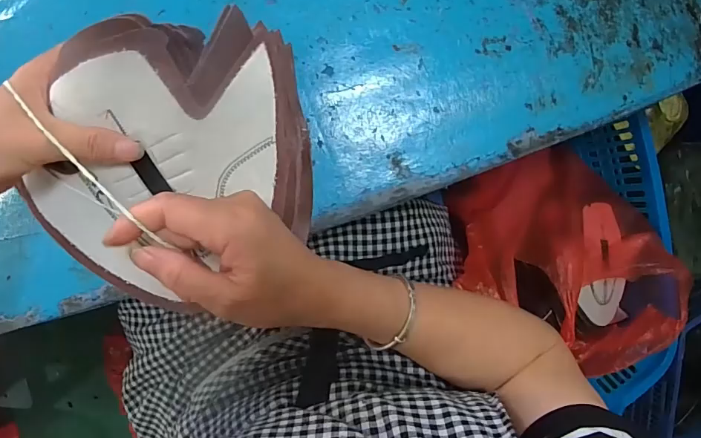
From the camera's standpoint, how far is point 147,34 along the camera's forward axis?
206 mm

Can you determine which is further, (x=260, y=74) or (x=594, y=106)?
(x=594, y=106)

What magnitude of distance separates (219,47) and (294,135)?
8.8cm

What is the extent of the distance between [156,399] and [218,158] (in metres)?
0.31

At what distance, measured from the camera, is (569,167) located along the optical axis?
2.203 feet

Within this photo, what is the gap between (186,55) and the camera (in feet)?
0.82

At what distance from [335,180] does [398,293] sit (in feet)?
0.31

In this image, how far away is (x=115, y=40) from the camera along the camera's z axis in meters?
0.20

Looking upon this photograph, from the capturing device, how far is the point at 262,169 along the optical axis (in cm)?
28.1

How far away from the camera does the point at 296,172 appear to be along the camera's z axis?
313mm

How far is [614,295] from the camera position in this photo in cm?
61.5

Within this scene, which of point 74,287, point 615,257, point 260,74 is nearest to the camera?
point 260,74

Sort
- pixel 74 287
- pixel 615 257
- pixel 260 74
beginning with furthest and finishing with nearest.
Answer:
pixel 615 257 > pixel 74 287 > pixel 260 74

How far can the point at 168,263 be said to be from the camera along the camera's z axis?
0.723ft

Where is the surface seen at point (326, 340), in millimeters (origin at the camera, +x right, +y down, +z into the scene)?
(-17, 102, 376)

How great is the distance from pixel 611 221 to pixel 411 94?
468 millimetres

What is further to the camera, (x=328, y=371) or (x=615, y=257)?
(x=615, y=257)

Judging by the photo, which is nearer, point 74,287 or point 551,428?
point 551,428

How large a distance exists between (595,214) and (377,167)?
453 mm

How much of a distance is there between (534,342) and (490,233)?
0.17m

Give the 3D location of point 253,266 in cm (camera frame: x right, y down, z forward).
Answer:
(-5.0, 2.5, 23.3)

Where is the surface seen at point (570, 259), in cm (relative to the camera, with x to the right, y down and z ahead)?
(27.0, 4.6, 50.2)

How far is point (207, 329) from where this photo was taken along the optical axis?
1.448ft
